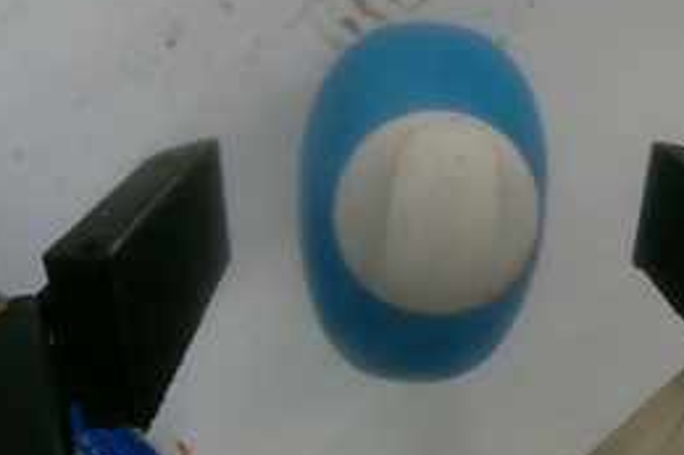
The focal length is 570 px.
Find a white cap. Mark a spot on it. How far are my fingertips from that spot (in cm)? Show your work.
Where the fingertips would meet: pixel (425, 193), depth ≈ 11.4 cm
White cap: pixel (435, 201), depth ≈ 7.9 cm
Forward = object depth - fingertip depth = 7.9 - 11.4 = -3.5 cm
Right of the fingertips ≈ -0.1 cm
Down from the fingertips ≈ -0.1 cm
Distance = √(forward² + right² + down²) = √((-3.5)² + (-0.1)² + (-0.1)²) = 3.5 cm
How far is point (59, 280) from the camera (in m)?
0.07
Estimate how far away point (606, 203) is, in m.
0.28
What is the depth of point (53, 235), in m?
0.28
